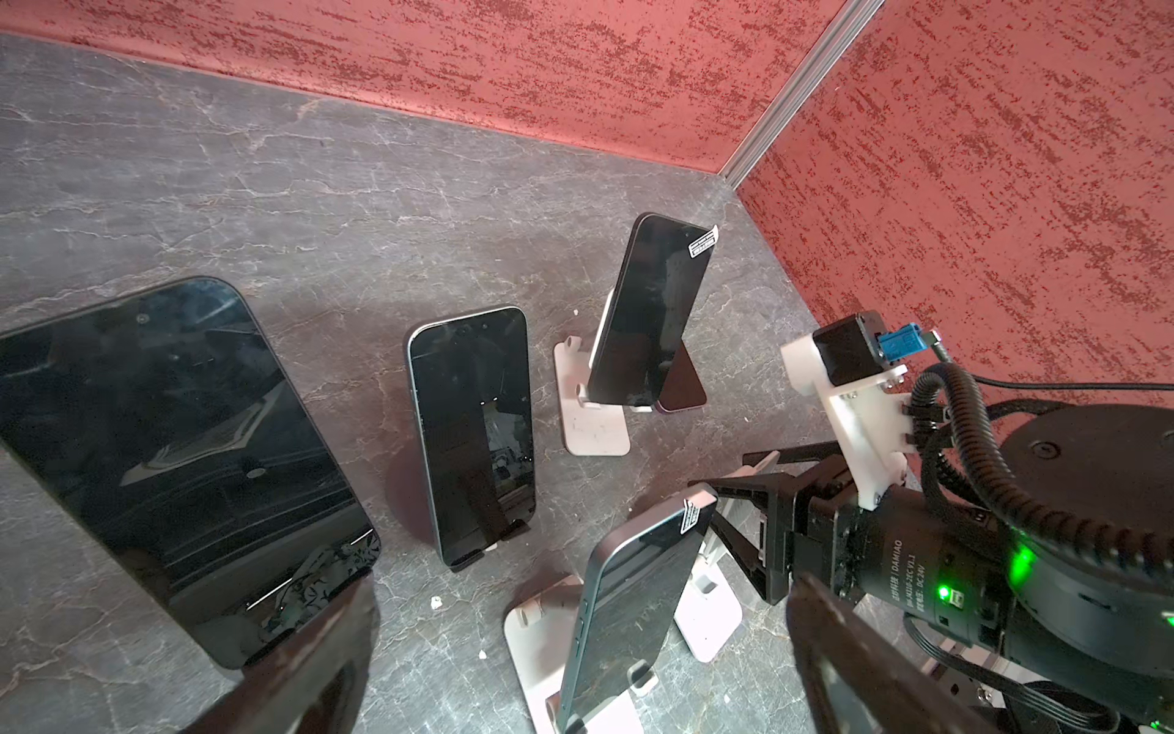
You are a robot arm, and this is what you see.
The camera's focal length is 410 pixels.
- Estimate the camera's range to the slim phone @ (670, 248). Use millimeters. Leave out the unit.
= 307
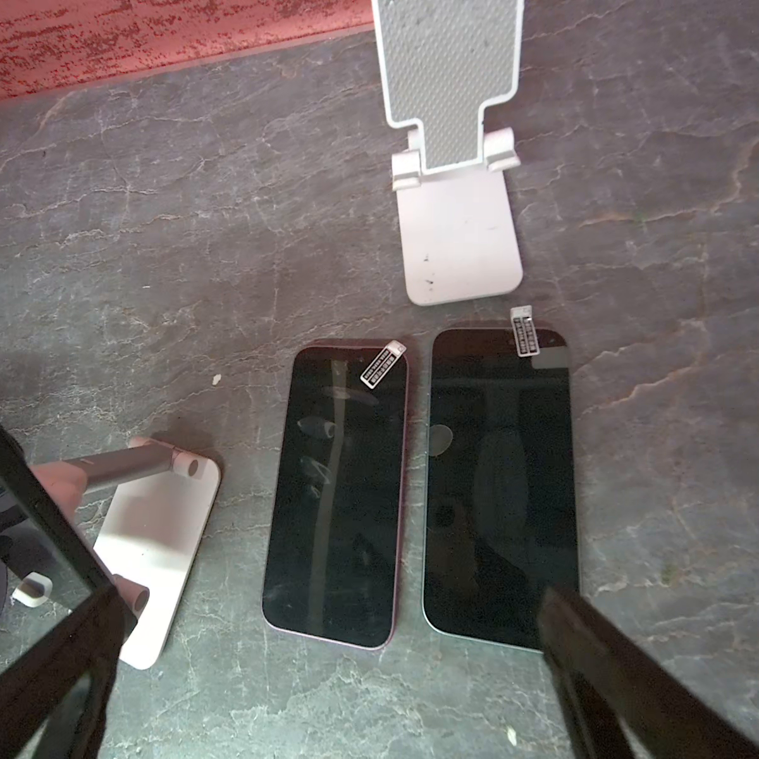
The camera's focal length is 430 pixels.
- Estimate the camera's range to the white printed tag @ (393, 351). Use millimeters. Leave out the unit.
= 249
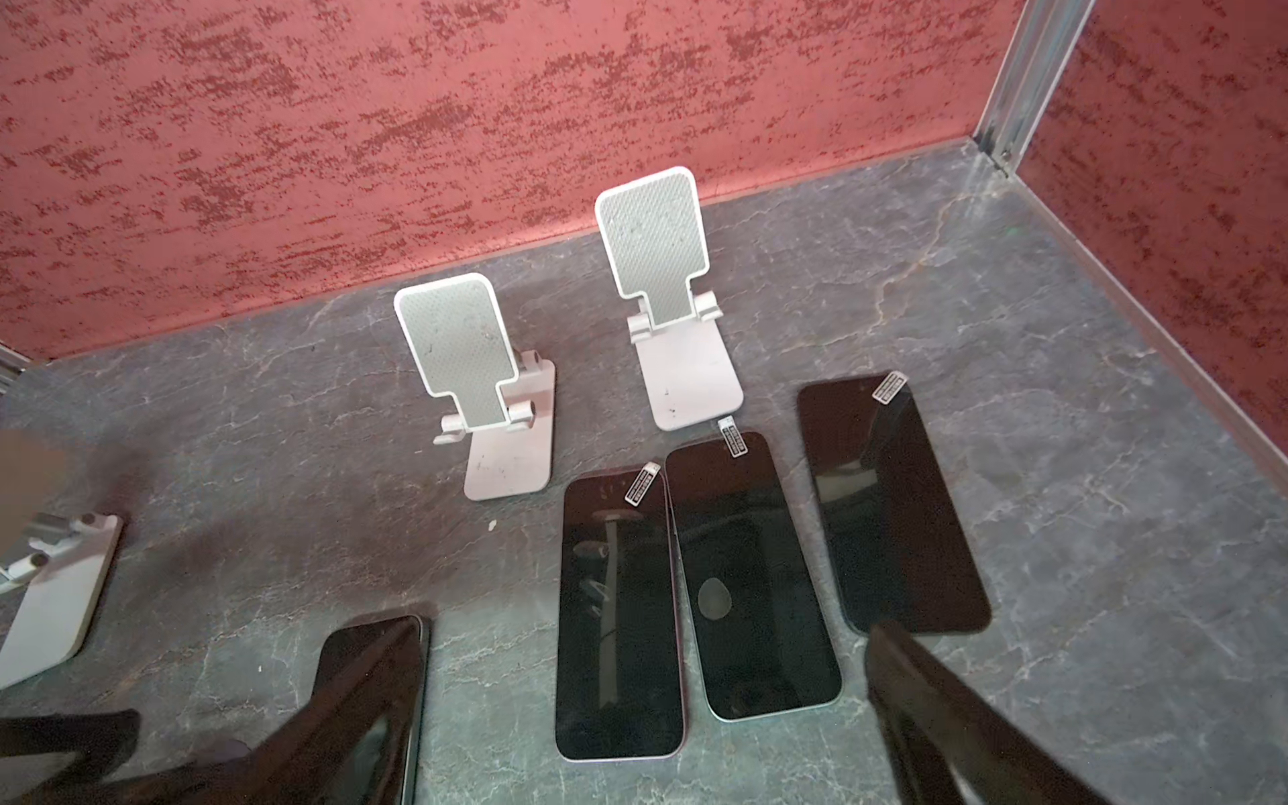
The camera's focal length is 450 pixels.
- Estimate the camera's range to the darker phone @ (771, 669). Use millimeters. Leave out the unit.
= 237
